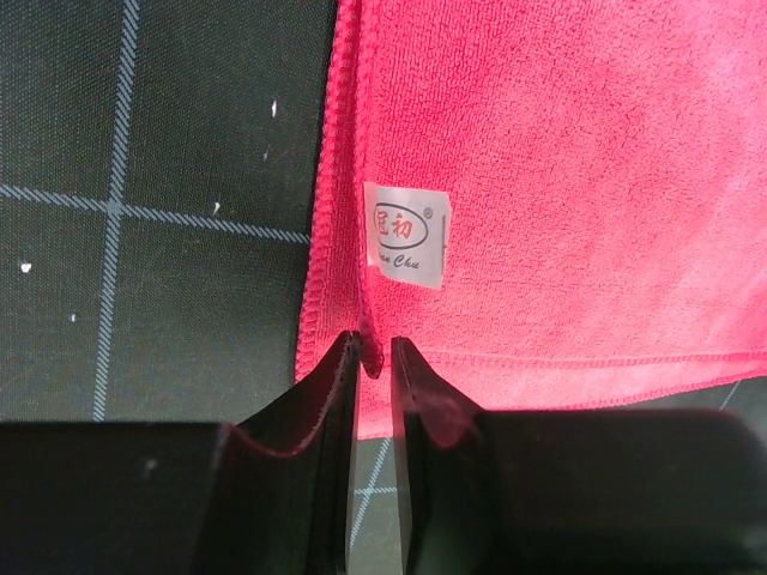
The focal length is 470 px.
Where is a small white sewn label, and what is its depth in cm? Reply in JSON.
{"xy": [405, 218], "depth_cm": 13.4}
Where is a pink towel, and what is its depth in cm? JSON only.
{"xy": [590, 134], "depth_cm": 15.6}
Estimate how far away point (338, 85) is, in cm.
12.6
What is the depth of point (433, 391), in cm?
9.8
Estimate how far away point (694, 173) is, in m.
0.177
